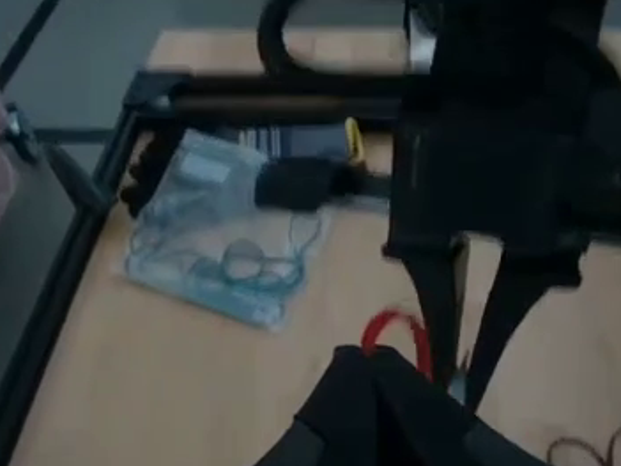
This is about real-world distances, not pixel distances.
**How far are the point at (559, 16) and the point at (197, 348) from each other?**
34.3 cm

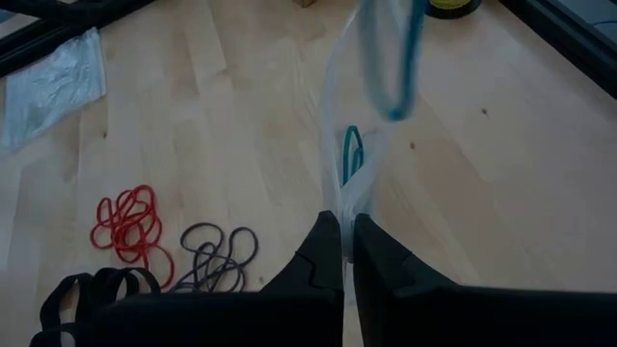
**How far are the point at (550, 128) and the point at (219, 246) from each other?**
30.0 cm

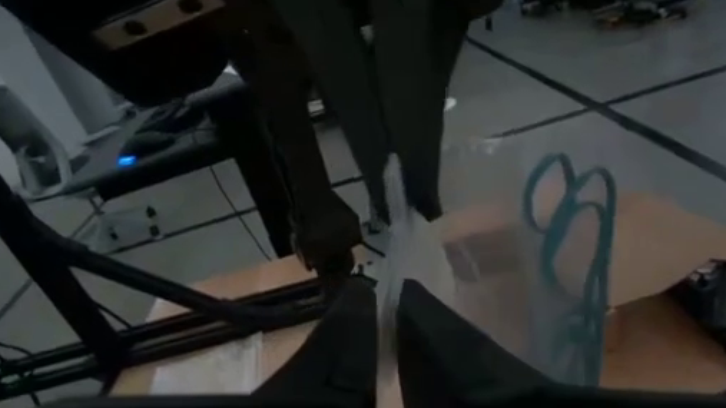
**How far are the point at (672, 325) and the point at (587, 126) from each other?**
216.4 cm

